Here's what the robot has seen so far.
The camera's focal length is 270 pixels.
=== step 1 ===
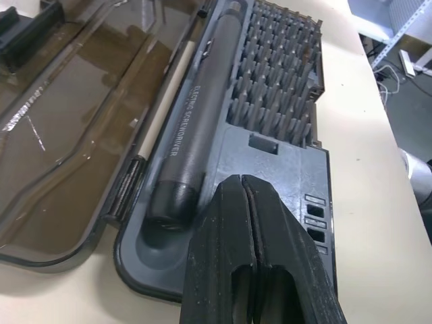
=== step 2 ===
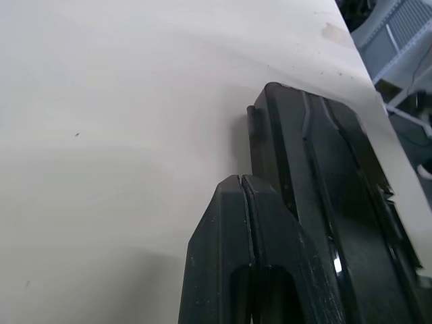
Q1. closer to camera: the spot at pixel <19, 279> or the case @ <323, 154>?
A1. Looks like the spot at pixel <19, 279>.

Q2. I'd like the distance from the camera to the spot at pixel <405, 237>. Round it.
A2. Its depth is about 13 cm.

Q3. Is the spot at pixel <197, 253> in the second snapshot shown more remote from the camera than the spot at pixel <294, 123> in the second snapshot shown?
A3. No

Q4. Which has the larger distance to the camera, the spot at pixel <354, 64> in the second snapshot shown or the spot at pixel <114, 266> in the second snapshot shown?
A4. That would be the spot at pixel <354, 64> in the second snapshot shown.

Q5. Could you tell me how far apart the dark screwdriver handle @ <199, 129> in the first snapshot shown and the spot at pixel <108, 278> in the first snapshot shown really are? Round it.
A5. The distance is about 7 cm.

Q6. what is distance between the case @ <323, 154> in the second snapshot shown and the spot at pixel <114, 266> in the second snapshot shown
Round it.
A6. Best guess: 11 cm.

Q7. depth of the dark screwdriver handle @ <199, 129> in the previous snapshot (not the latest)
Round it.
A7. Maybe 12 cm.

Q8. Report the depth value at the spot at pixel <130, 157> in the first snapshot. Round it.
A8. Looks like 11 cm.

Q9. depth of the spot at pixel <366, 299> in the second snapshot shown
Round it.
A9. 10 cm.

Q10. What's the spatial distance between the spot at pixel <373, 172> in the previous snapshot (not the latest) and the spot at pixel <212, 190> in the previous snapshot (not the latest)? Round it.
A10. approx 10 cm

